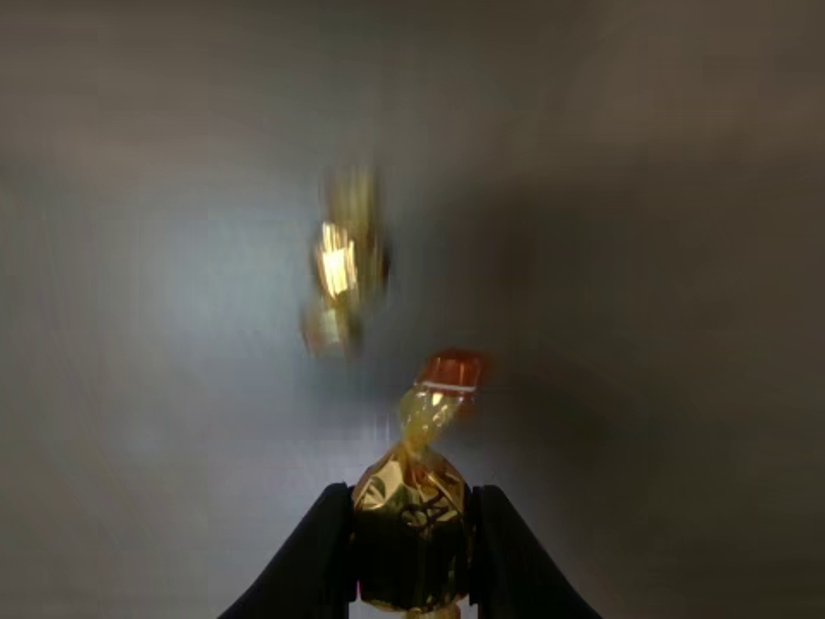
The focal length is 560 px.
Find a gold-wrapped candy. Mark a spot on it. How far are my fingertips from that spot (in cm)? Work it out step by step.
Where the fingertips would meet: pixel (426, 488), depth: about 9.9 cm
Gold-wrapped candy: pixel (411, 530), depth: about 8.4 cm
Forward = object depth - fingertip depth = 8.4 - 9.9 = -1.5 cm
Right of the fingertips: about -0.2 cm
Down from the fingertips: about 0.2 cm
Total distance = sqrt(forward^2 + right^2 + down^2) = sqrt((-1.5)^2 + (-0.2)^2 + 0.2^2) = 1.5 cm
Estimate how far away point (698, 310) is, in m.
0.185
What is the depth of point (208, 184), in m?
0.184
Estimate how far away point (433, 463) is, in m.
0.092
